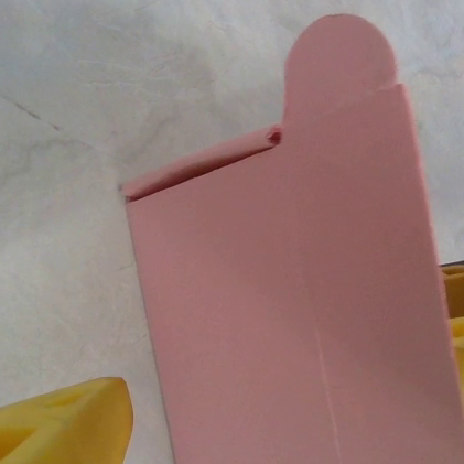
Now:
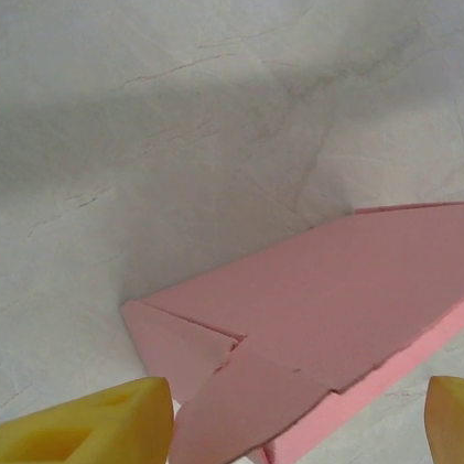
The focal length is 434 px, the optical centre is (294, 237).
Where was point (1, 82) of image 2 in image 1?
[6, 265]
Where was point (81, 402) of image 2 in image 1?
on the gripper
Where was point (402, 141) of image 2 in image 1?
hidden
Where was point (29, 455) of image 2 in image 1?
on the gripper
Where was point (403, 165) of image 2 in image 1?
hidden
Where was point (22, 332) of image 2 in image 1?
out of view
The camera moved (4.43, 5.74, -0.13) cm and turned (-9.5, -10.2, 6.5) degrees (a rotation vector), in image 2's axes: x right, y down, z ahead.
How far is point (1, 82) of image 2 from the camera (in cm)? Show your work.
Same point in image 1: (6, 265)
Lens distortion: small
Without the rotation = (6, 265) rotated by (9.5, 10.2, -6.5) degrees = (107, 219)
Parallax in y = 219 - 82 = 137 px
Pixels from centre = 219 - 237 = -18 px
Depth = (focal length * move down - pixels from centre * move ahead) / parallax = (434 * 5.74 - (-18) * (-0.13)) / 137 = (2491.16 - 2.34) / 137 = 2488.82 / 137 = 18.2 cm
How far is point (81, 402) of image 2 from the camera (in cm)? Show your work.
Same point in image 1: it moves with the camera, so can't triangulate
Depth by eye: about 7.7 cm
